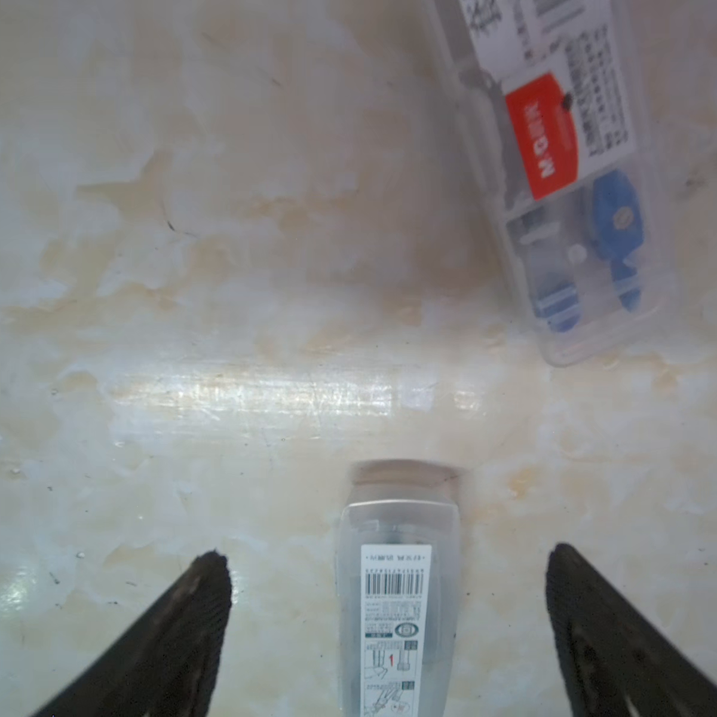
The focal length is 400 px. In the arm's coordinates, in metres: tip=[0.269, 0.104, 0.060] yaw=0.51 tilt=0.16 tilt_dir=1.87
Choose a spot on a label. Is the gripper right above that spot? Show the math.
Label: pixel (396, 566)
Going straight down, the gripper lands at: (387, 447)
Offset right in the image: about 0.003 m
Offset up in the image: about -0.035 m
Image right, in the arm's axes = (cos(yaw), sin(yaw)) = (cos(0.51), sin(0.51)) = (0.873, 0.488)
Image up, in the arm's axes = (-sin(yaw), cos(yaw)) = (-0.488, 0.873)
Move = offset right * image right + offset up * image up = 0.003 * (0.873, 0.488) + (-0.035) * (-0.488, 0.873) = (0.020, -0.029) m
Target = tip + move = (0.269, 0.104) + (0.020, -0.029) = (0.289, 0.075) m
Length of the move = sqrt(0.020^2 + (-0.029)^2) = 0.035 m
Lined up (within 0.02 m)? 0.035 >= 0.02, so no
